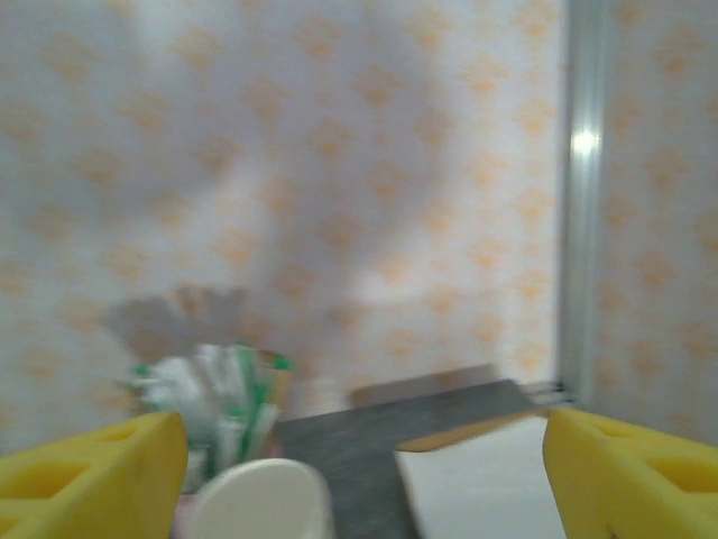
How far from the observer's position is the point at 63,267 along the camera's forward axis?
0.563 meters

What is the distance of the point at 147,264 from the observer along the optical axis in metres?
0.579

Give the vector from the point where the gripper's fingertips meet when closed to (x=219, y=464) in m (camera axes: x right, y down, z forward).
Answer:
(-0.112, 0.119, 0.245)

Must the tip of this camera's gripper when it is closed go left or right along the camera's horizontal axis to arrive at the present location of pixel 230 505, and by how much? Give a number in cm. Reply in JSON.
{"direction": "left", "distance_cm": 8.7}

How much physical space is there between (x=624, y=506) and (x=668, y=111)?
21.40 inches

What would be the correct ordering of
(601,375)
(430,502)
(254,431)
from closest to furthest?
1. (254,431)
2. (430,502)
3. (601,375)

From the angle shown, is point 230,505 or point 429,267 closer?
point 230,505

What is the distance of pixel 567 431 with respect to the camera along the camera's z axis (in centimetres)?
8.4

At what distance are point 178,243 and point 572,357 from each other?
61.5cm

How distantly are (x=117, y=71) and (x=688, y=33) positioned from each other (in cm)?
62.2

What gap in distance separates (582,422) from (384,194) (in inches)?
21.22

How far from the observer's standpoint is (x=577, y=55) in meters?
0.572

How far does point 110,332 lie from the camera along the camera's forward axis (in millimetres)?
596

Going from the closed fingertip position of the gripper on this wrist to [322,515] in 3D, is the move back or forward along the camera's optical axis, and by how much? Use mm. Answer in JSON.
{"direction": "forward", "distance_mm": 178}

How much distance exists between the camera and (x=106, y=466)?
6.7cm

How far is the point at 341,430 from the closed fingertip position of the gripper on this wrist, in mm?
585

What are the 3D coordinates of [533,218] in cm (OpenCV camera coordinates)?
(25.2, -7.1, 65.0)

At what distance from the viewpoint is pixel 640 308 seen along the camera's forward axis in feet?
1.845

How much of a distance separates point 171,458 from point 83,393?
65.1 cm

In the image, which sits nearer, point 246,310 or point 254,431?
point 254,431

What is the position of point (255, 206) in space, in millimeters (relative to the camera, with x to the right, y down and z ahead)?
(-144, -79, 582)

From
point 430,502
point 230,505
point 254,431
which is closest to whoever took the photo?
point 230,505

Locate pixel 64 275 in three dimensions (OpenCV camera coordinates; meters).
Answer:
(-0.389, 0.013, 0.566)

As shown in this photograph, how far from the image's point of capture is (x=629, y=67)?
0.517 m

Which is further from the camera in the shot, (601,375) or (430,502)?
(601,375)

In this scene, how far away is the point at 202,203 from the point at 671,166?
55.9 centimetres

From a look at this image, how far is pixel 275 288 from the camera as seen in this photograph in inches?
24.25
